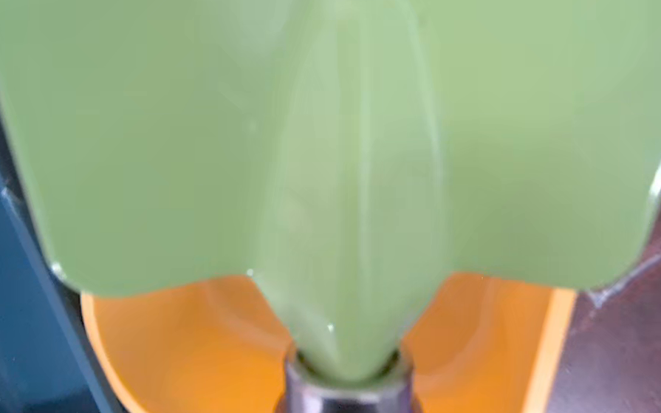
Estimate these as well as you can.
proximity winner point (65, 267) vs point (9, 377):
point (65, 267)
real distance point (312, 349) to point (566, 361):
173 mm
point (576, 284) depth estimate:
69 mm
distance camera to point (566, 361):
203 mm
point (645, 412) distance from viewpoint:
196 mm
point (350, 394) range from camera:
66 mm
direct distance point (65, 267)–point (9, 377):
303 mm
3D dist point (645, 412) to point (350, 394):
188 mm
